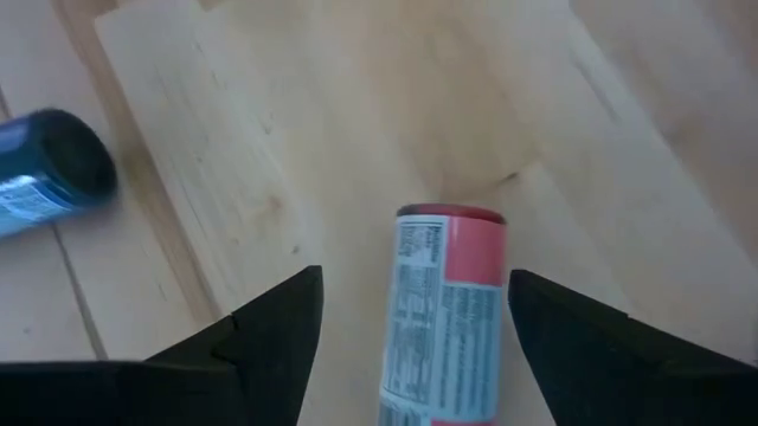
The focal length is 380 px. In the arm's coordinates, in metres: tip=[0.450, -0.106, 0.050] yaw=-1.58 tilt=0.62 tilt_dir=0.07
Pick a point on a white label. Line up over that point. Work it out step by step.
White label: pixel (448, 310)
Going straight down, the gripper lands at: (417, 283)
Offset right in the image ≈ 0.008 m
Offset up in the image ≈ -0.008 m
Image right, in the arm's axes = (cos(yaw), sin(yaw)) = (cos(-1.58), sin(-1.58)) = (-0.009, -1.000)
Image up, in the arm's axes = (-sin(yaw), cos(yaw)) = (1.000, -0.009)
Move = offset right × image right + offset up × image up = 0.008 × (-0.009, -1.000) + (-0.008) × (1.000, -0.009) = (-0.008, -0.008) m
Target = tip + move = (0.450, -0.106) + (-0.008, -0.008) = (0.442, -0.114) m
Length of the move = √((-0.008)² + (-0.008)²) = 0.011 m
Already lined up (within 0.02 m)? 0.011 < 0.02, so yes
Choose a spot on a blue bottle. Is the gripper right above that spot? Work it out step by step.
Blue bottle: pixel (47, 178)
Going straight down, the gripper lands at: (417, 283)
Offset right in the image ≈ -0.113 m
Offset up in the image ≈ 0.033 m
Image right, in the arm's axes = (cos(yaw), sin(yaw)) = (cos(-1.58), sin(-1.58)) = (-0.009, -1.000)
Image up, in the arm's axes = (-sin(yaw), cos(yaw)) = (1.000, -0.009)
Move = offset right × image right + offset up × image up = -0.113 × (-0.009, -1.000) + 0.033 × (1.000, -0.009) = (0.034, 0.113) m
Target = tip + move = (0.450, -0.106) + (0.034, 0.113) = (0.484, 0.007) m
Length of the move = √(0.034² + 0.113²) = 0.118 m
Lined up (within 0.02 m)? 0.118 ≥ 0.02, so no
